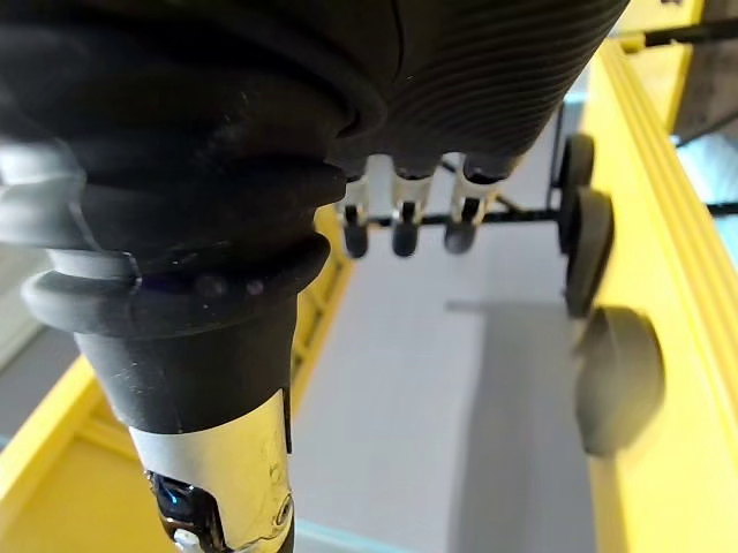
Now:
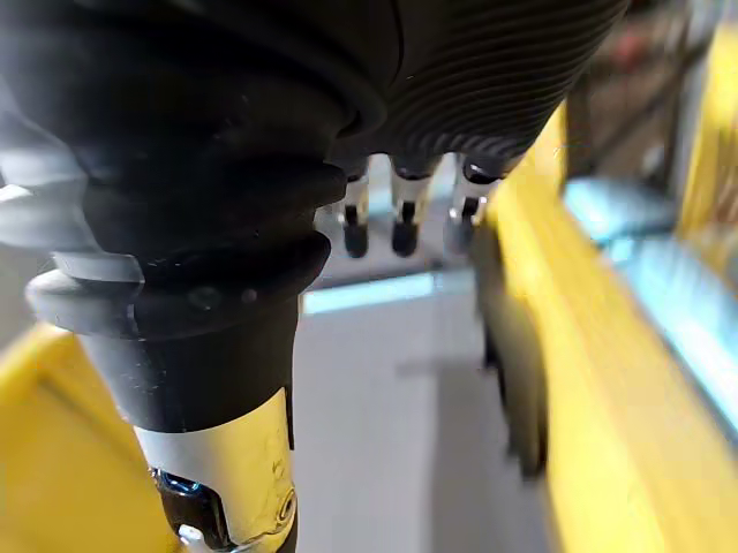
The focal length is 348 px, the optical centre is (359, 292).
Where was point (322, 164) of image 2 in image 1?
on the gripper
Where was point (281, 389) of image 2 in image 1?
on the gripper
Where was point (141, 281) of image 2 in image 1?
on the gripper
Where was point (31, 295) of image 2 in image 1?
on the gripper
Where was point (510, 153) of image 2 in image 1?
on the gripper
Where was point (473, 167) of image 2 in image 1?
on the gripper
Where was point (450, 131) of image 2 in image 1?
on the gripper
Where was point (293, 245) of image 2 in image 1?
on the gripper
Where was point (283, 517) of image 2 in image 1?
on the gripper
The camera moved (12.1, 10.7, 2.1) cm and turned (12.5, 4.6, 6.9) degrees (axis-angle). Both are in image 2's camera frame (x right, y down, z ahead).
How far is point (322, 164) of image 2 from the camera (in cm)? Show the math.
Match in image 1: it moves with the camera, so can't triangulate
Depth by eye ≈ 6.6 cm
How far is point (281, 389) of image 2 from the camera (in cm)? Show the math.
Match in image 1: it moves with the camera, so can't triangulate
Depth by eye ≈ 8.8 cm
